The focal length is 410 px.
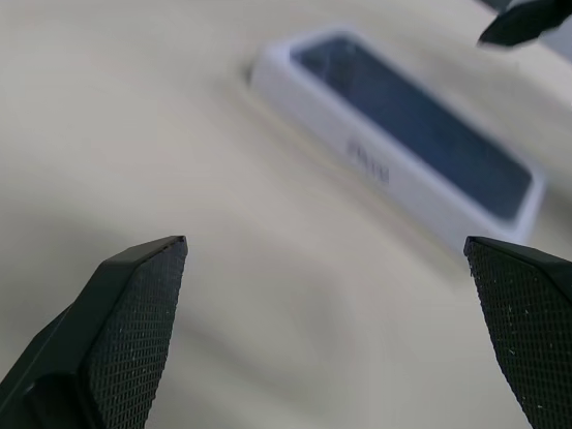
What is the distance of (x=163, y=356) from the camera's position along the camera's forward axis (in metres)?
0.086

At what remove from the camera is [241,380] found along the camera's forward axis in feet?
0.377

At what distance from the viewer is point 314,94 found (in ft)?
0.637

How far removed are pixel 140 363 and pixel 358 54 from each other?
0.222 meters

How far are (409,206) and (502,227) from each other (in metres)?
0.042

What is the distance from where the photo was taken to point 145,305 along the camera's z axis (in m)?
0.076

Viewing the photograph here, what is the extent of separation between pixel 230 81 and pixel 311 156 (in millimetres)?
60

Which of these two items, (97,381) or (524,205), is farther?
(524,205)

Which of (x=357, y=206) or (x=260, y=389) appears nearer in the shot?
(x=260, y=389)

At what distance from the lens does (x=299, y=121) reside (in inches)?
8.06

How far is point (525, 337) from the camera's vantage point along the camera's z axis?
7.5cm

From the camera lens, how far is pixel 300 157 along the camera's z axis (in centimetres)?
19.6

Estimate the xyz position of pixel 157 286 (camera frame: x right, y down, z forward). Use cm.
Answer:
(-2.6, 1.5, 8.3)

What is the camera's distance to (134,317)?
71 millimetres

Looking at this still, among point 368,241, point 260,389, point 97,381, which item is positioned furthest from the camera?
point 368,241

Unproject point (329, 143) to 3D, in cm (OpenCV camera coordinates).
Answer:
(2.2, -3.6, 20.2)

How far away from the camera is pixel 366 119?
195 millimetres

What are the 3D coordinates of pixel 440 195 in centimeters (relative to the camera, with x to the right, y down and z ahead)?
(7.1, -0.9, 18.4)

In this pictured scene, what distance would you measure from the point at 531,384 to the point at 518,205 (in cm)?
15.4

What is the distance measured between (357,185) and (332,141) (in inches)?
0.99

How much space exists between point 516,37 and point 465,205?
0.148 meters

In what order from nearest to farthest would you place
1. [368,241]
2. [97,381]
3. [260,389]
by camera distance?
[97,381], [260,389], [368,241]

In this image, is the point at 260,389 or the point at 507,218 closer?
the point at 260,389
